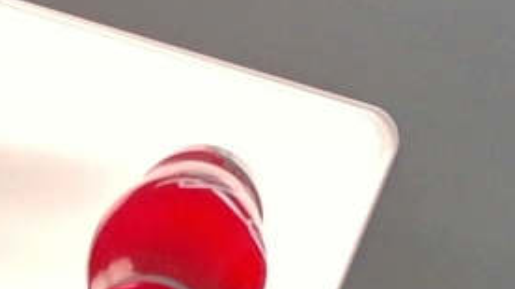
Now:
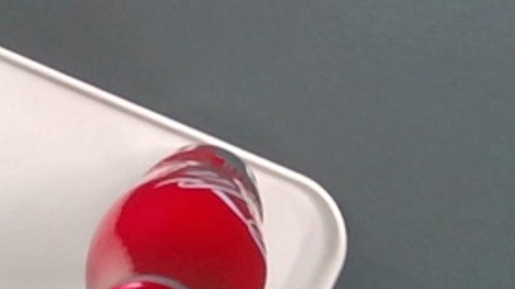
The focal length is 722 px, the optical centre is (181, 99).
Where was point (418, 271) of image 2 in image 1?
[433, 157]
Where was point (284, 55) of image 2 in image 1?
[355, 46]
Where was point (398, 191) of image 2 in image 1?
[421, 114]
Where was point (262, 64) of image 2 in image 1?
[343, 52]
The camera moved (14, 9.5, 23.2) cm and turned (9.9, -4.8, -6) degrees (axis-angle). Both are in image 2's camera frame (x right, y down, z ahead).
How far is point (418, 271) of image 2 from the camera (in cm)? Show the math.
In image 1: (433, 157)
Lens distortion: small
Corrected for the turn = (433, 157) rotated by (-9.9, 4.8, 6) degrees = (498, 321)
Parallax in x = 498 - 418 = 80 px
Pixels from centre = 498 - 181 = 317 px
Depth = (focal length × move right - pixels from centre × move ahead) / parallax = (722 × 14 - 317 × 23.2) / 80 = (10108 - 7354.4) / 80 = 2753.6 / 80 = 34.4 cm
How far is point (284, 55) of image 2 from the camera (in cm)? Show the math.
In image 1: (355, 46)
Lens distortion: small
Corrected for the turn = (355, 46) rotated by (-9.9, 4.8, 6) degrees = (420, 193)
Parallax in y = 193 - 55 = 138 px
Pixels from centre = 193 - 99 = 94 px
Depth = (focal length × move down - pixels from centre × move ahead) / parallax = (722 × 9.5 - 94 × 23.2) / 138 = (6859 - 2180.8) / 138 = 4678.2 / 138 = 33.9 cm
